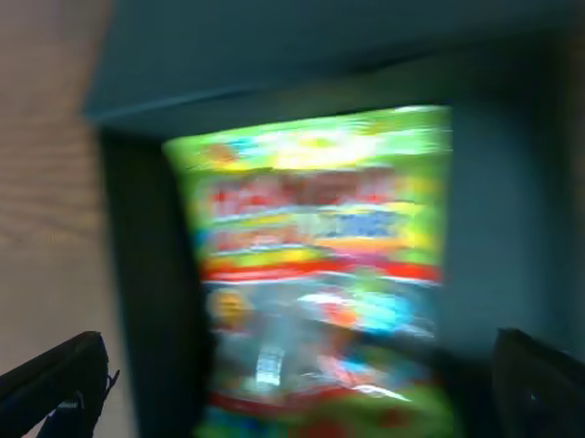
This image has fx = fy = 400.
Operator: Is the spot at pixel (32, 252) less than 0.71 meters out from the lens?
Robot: Yes
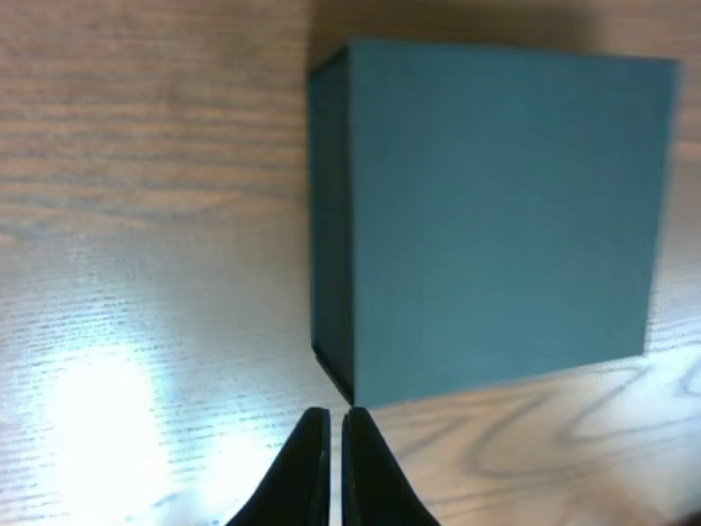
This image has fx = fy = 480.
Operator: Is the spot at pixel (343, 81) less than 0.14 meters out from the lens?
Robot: No
